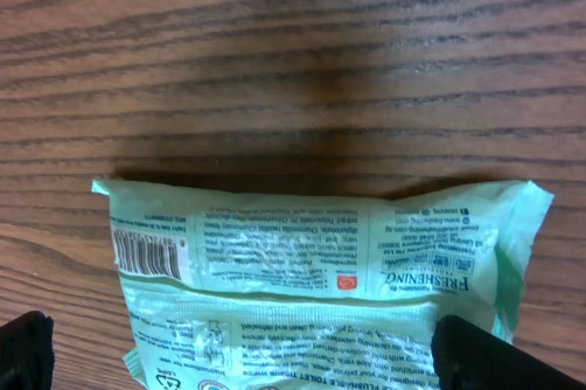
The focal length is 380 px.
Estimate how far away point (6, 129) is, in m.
0.140
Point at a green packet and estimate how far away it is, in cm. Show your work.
Position in the image: (291, 290)
Edge pixels: (124, 292), (520, 293)
Size in pixels = sqrt((520 - 124)^2 + (293 - 292)^2) = 396 px
True size ≈ 11.2 cm
Distance = focal length * true size / size in pixels = 380 * 11.2 / 396 = 10.7 cm
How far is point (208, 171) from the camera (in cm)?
12.8
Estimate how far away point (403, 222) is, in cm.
9.2
